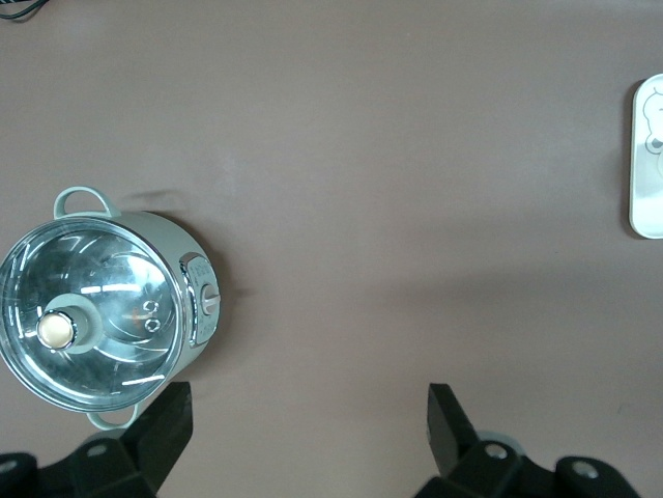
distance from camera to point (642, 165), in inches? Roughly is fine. 22
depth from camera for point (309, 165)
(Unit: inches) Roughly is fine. 23
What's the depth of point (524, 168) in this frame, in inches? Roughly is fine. 22
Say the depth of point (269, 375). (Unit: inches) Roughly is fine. 24
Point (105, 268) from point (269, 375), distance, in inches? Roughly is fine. 11
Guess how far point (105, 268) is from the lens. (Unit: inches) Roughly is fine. 21
